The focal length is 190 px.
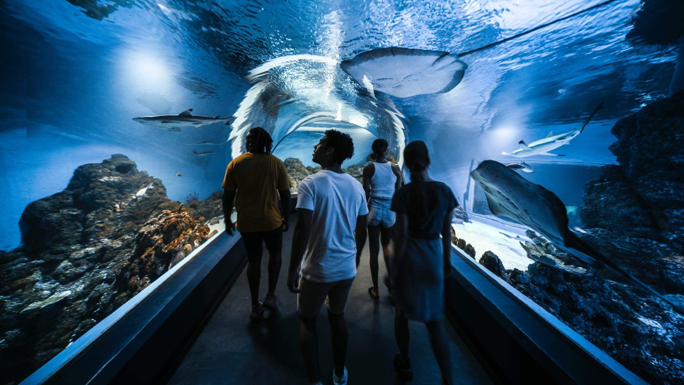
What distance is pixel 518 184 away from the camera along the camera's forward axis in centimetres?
276

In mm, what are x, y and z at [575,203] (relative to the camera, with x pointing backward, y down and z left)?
(-2266, 131, -2737)

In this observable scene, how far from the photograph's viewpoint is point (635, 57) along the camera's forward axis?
1.71 m

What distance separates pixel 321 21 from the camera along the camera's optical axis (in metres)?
2.47

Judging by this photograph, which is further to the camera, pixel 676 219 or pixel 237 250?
pixel 237 250

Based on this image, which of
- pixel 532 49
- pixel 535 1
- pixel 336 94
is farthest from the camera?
pixel 336 94

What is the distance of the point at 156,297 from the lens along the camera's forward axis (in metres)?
2.09

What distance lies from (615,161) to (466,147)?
1.90 m

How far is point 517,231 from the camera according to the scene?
3664 mm

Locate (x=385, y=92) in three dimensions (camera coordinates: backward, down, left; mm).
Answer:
(-3939, -2034, -895)

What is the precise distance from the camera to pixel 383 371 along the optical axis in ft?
5.76

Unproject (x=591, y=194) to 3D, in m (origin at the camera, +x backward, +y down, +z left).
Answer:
(-2.17, 0.03, -2.80)

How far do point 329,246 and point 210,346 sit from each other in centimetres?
186

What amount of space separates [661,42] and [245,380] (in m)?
4.43

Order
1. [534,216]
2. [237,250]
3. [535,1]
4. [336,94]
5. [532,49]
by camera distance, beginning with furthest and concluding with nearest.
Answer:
[336,94]
[237,250]
[534,216]
[532,49]
[535,1]

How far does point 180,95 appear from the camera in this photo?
3.53m

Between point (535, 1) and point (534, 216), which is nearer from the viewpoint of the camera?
point (535, 1)

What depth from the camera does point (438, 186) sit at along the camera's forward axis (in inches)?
55.9

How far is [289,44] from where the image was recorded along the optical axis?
296 centimetres

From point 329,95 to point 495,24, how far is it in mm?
3932

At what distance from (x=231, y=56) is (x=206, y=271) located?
3295 mm

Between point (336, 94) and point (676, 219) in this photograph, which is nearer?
point (676, 219)

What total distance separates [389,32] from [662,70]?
2.46 metres
